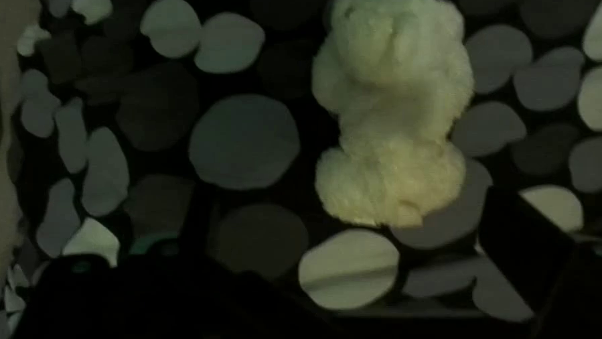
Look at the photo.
> Find the depth of the surface at (x=556, y=168).
About 40.4 centimetres
> Please tell me the depth of the surface at (x=536, y=216) as seen from the camera.
About 14.2 centimetres
> What is the Euclidean distance between the surface at (x=556, y=168) and the surface at (x=536, y=216)?
About 29.5 centimetres
> Which is further into the scene, the surface at (x=377, y=193) or the surface at (x=230, y=258)?
The surface at (x=230, y=258)
> Find the depth of the surface at (x=467, y=204).
About 40.4 centimetres
> the depth at the surface at (x=578, y=42)?
About 36.6 centimetres
> Guess how far the surface at (x=597, y=177) is from the lens.
About 41.0 centimetres
